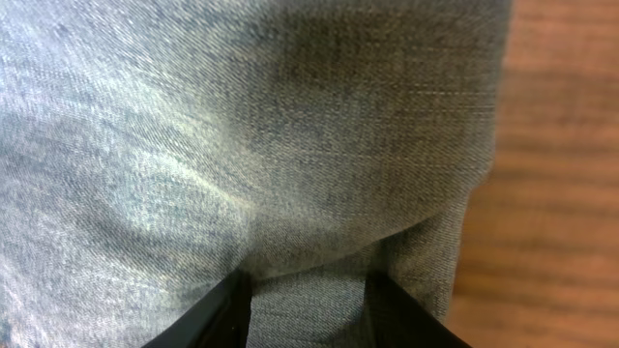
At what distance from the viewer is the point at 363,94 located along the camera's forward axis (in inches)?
3.21

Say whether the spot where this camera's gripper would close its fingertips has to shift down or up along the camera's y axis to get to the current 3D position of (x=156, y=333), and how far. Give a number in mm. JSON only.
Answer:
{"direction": "down", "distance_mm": 21}

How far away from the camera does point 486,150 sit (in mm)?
84

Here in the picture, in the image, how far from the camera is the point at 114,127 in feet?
0.310

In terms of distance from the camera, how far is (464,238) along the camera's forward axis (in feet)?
0.303

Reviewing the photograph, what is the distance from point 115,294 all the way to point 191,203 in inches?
1.74

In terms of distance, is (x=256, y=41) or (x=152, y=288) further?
(x=152, y=288)

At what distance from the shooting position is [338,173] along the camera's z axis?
0.086 metres

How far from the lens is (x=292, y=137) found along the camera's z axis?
0.281 ft

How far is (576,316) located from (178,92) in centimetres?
13.2

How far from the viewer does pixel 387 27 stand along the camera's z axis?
7.8cm

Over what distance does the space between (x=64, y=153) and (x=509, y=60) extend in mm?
133

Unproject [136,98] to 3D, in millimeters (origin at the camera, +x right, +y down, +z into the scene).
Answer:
(-50, -22, 91)

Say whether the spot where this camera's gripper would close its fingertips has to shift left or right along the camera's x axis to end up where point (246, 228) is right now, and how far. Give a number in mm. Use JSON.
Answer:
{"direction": "left", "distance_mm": 18}

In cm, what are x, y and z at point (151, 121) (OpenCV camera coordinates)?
(-4.6, -1.5, 9.2)

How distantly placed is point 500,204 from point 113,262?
12.1cm

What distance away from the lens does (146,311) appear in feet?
0.343

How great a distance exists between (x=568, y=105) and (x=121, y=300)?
145mm

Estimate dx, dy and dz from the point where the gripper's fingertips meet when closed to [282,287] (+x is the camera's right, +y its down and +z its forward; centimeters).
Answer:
(-0.7, 0.1, 0.3)

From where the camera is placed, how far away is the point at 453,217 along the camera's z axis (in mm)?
88

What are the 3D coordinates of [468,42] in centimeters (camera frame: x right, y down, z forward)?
(4.1, -3.3, 7.8)

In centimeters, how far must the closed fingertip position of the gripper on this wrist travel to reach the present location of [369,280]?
1.9

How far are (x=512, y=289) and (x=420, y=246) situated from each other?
0.032 metres

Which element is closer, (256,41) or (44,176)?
(256,41)
